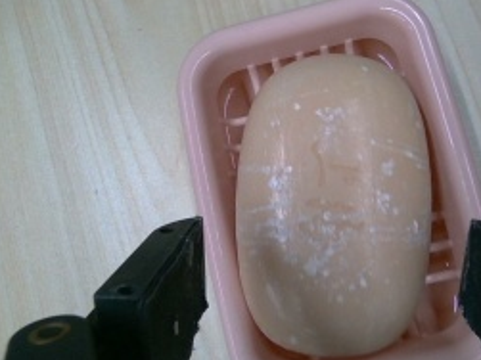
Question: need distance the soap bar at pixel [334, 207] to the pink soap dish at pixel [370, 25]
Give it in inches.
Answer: 2.6 in

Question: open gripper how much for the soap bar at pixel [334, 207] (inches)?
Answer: 2.2 in

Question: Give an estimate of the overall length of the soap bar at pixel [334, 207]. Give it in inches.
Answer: 3.5 in

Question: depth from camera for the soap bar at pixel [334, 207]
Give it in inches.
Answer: 4.5 in

